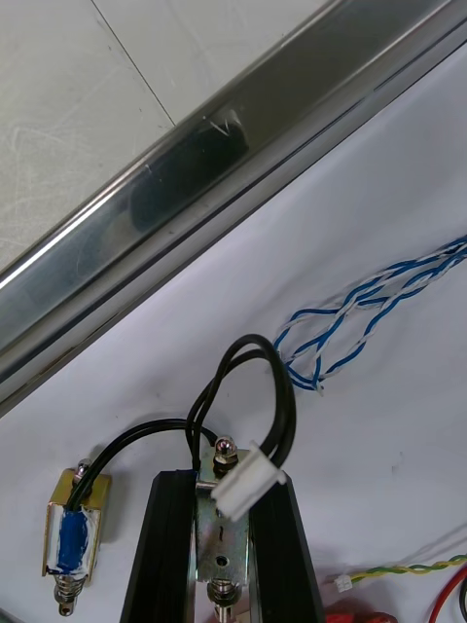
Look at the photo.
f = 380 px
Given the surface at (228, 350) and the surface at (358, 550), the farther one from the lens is the surface at (358, 550).
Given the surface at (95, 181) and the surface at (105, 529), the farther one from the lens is the surface at (105, 529).
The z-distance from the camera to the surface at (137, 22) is 3.5 inches.
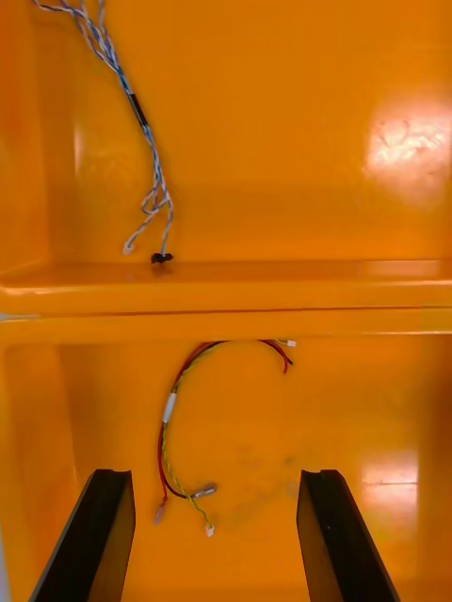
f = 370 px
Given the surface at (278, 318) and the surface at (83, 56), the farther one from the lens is the surface at (83, 56).
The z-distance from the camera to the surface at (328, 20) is 8.9 inches.
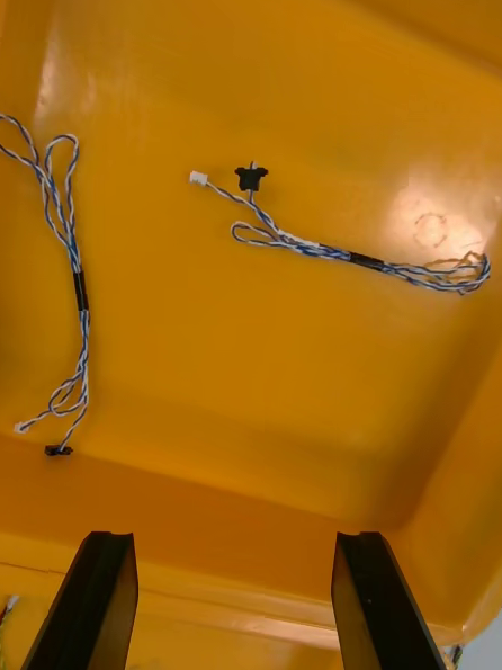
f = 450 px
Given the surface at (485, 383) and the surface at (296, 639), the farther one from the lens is the surface at (485, 383).
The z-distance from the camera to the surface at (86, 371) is 9.2 inches.
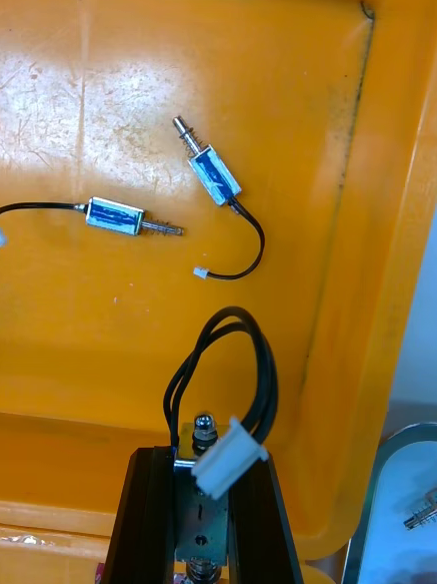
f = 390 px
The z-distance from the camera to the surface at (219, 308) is 9.6 inches.
